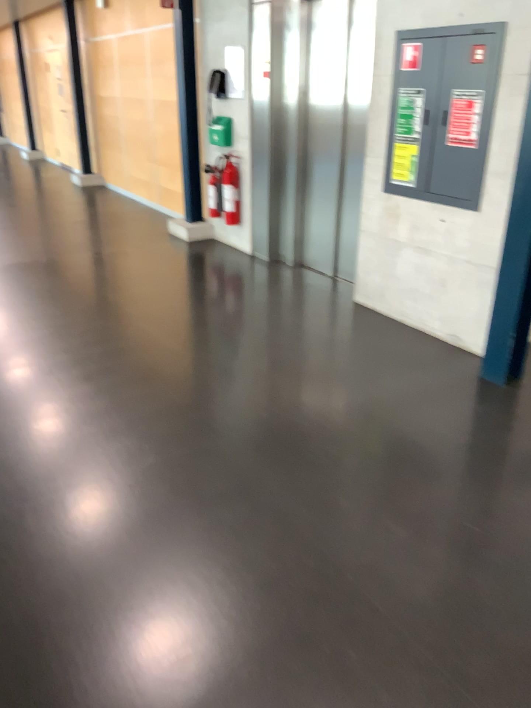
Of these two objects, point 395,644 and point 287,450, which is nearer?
point 395,644

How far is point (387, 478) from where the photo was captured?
2.47 meters

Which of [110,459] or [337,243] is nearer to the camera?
[110,459]

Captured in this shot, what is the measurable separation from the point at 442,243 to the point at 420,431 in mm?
1377

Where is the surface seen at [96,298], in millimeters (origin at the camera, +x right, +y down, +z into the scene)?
(-1301, -369, 4598)

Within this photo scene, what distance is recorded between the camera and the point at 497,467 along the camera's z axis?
255 centimetres

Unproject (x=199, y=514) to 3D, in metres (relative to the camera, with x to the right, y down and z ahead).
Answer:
(-0.25, 0.64, 2.26)

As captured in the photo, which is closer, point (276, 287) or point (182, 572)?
point (182, 572)

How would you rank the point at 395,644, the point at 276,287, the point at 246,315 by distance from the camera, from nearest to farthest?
1. the point at 395,644
2. the point at 246,315
3. the point at 276,287

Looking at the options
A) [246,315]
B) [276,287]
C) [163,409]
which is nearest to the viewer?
[163,409]

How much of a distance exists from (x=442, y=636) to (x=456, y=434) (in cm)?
119

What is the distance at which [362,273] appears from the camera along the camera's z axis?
14.4 feet

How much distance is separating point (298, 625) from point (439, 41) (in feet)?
10.3

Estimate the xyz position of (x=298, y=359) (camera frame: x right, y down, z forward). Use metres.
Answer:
(0.21, 0.08, 3.55)

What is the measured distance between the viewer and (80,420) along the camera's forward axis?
9.48 feet

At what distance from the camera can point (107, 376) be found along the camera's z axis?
3.34 m

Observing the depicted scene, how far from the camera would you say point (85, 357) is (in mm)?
3582

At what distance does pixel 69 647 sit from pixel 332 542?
92cm

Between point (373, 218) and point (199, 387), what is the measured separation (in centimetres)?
183

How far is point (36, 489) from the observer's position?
7.84 ft

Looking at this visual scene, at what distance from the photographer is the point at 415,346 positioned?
12.3 feet

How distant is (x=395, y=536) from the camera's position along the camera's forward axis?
2.15 m

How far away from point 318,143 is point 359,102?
0.58 metres
